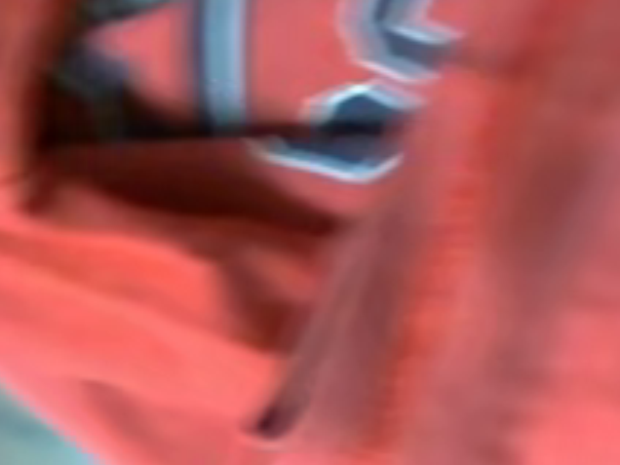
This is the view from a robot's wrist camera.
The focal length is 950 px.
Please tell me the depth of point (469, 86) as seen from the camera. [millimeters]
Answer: 159
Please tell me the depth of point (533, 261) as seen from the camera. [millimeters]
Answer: 159
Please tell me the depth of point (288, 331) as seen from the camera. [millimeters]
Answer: 175
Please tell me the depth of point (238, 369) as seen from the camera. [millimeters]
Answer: 180
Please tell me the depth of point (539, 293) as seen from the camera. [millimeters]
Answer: 160
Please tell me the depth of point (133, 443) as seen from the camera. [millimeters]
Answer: 214
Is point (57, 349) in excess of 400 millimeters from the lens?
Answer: no
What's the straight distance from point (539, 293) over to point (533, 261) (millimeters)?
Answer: 6
